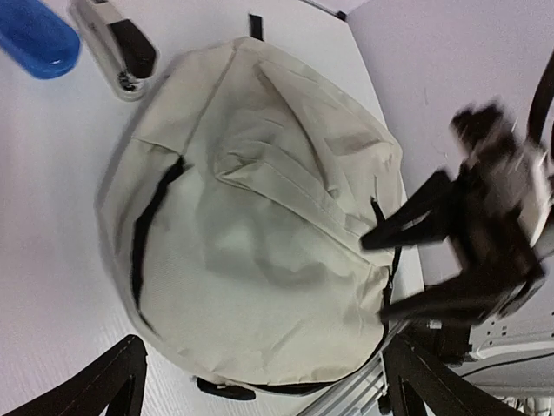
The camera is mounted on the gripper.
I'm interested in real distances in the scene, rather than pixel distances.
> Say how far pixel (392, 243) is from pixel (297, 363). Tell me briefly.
Straight line: 13.6 cm.
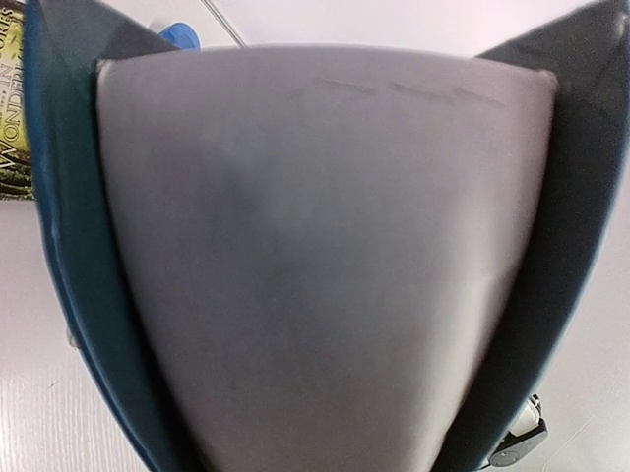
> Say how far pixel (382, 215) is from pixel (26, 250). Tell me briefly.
Straight line: 24.4 cm.
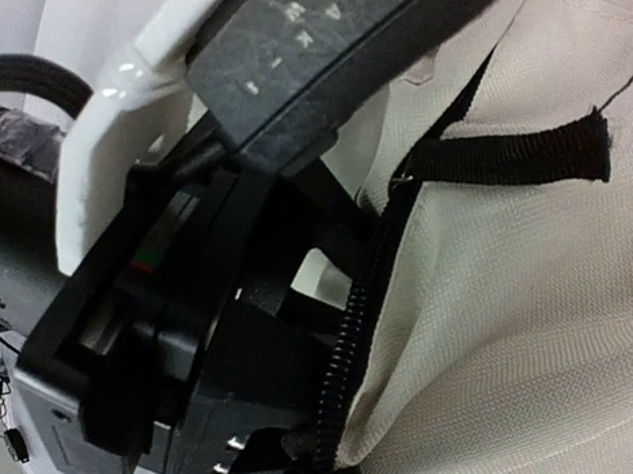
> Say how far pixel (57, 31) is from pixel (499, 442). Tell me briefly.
Straight line: 65.3 cm.
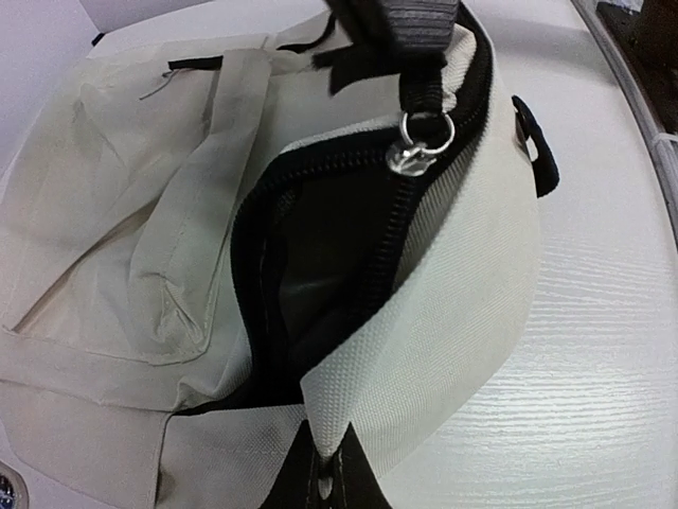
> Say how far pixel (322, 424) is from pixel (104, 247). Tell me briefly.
Straight line: 20.1 cm.
